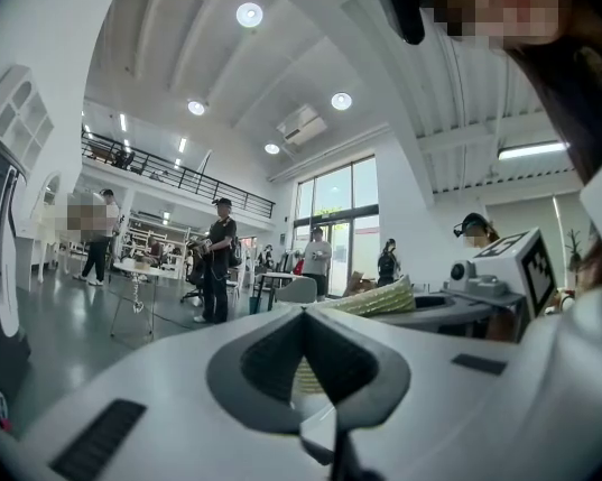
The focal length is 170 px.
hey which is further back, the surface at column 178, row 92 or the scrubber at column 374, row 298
surface at column 178, row 92
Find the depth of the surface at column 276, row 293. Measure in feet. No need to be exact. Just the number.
6
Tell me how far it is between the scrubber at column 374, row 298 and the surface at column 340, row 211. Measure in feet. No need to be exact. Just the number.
17
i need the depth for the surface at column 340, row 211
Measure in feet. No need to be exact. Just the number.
17
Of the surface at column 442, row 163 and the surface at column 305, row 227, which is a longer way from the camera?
surface at column 305, row 227
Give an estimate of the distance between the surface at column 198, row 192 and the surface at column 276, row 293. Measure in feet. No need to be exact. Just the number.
18
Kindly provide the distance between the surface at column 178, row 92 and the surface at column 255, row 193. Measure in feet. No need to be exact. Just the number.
15
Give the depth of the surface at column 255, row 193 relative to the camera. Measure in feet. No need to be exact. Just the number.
21
